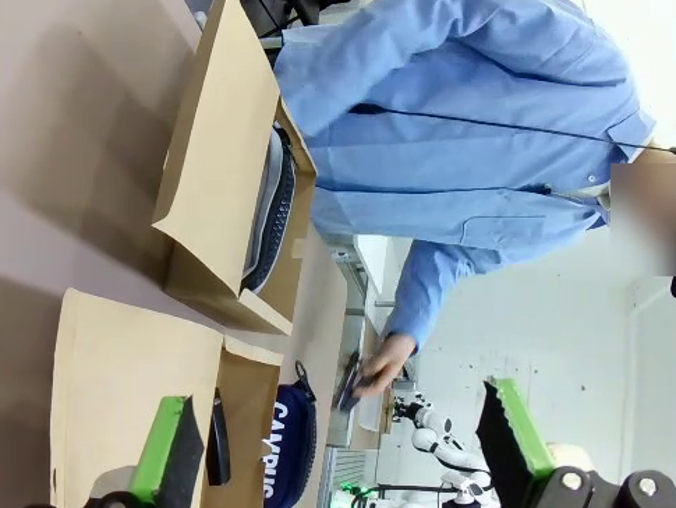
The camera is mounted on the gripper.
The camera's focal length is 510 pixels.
**Question:** Is it the box seen at column 127, row 391 or the spot at column 342, row 140 that's farther from the camera?
**Answer:** the spot at column 342, row 140

**Question:** Say the depth of the pencil case seen at column 289, row 447.
**Answer:** 76.6 centimeters

**Question:** I'd like the distance from the camera to the spot at column 204, row 145.
**Answer:** 36.0 centimeters

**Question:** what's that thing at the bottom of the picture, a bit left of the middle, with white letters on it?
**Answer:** a navy zip pouch

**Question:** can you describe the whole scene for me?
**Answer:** the view is turned on its side and shows a table with two open cardboard boxes, one holding a dark zip pouch and the other a black object, with a navy pouch next to them. someone in a light blue jacket is standing at the table with one hand reaching out. there's a white robot arm in the background and green and black gripper fingers along the bottom edge.

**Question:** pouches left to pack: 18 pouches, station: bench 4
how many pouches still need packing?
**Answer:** 18 pouches

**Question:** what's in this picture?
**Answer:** a person in a blue jacket at a table with two open cardboard boxes and some zip pouches, seen sideways past a gripper's green and black fingers.

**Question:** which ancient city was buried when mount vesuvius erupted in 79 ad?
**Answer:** pompeii

